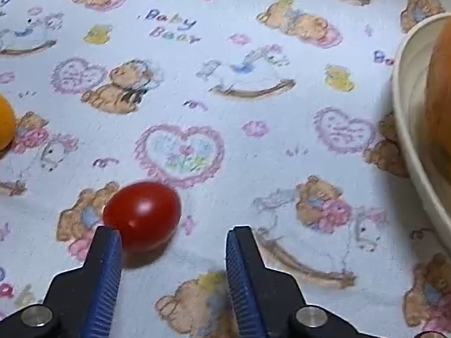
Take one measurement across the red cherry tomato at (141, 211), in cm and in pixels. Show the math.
Actual span ≈ 2.5 cm
Edge pixels: (127, 185), (163, 250)
Span in the image = √((163 − 127)² + (250 − 185)²) = 74 px
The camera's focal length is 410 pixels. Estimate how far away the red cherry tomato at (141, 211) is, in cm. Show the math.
Depth = focal length × actual span / span in the image = 410 × 2.5 / 74 = 13.9 cm
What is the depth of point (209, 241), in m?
0.145
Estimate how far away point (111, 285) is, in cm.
10.2
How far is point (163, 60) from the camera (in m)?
0.209
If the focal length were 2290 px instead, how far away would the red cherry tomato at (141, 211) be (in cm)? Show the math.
Depth = focal length × actual span / span in the image = 2290 × 2.5 / 74 = 77.4 cm
